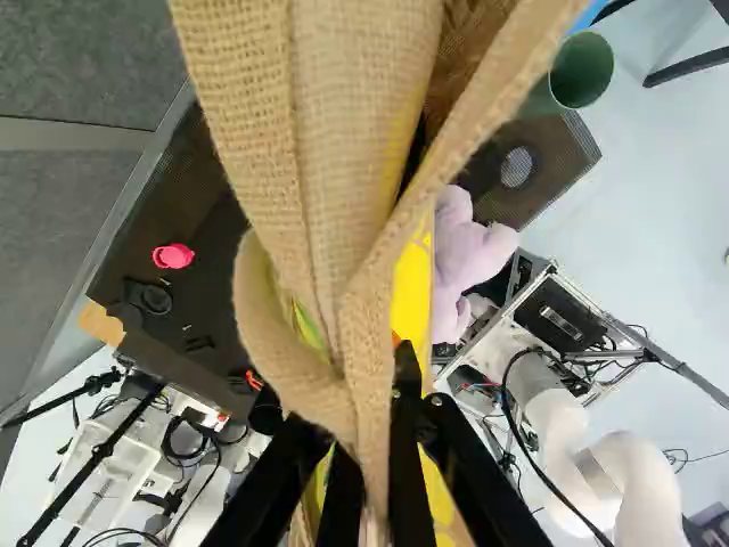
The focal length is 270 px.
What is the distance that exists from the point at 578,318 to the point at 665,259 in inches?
39.64

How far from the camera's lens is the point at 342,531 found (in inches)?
3.06

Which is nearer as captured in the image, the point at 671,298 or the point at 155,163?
the point at 155,163

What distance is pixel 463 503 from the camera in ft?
0.326

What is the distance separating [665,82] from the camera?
1015 mm

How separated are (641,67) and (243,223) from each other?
5.122 feet

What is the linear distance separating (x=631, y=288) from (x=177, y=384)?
1.961 m

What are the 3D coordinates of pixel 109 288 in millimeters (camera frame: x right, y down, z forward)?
(-587, 9, 599)

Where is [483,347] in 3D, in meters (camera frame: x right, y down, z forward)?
(0.334, 0.188, 0.819)

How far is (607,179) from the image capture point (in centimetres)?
115.4

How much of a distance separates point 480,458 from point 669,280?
192.6cm

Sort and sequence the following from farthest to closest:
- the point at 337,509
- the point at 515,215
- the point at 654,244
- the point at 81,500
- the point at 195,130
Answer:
the point at 654,244, the point at 81,500, the point at 515,215, the point at 195,130, the point at 337,509

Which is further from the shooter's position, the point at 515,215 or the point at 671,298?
the point at 671,298

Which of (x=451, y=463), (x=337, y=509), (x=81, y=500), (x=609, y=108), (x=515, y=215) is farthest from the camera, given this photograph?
(x=609, y=108)

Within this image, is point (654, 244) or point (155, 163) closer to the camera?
point (155, 163)

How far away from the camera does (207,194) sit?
0.531 meters

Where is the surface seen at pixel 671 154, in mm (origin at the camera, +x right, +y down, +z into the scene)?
(1283, -561, 1114)

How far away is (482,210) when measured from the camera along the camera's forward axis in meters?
0.552

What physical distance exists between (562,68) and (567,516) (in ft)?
2.444

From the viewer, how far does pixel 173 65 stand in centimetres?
38.8

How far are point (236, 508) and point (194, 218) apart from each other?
602 millimetres

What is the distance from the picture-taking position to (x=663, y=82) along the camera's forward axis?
0.991 m

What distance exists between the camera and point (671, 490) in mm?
407
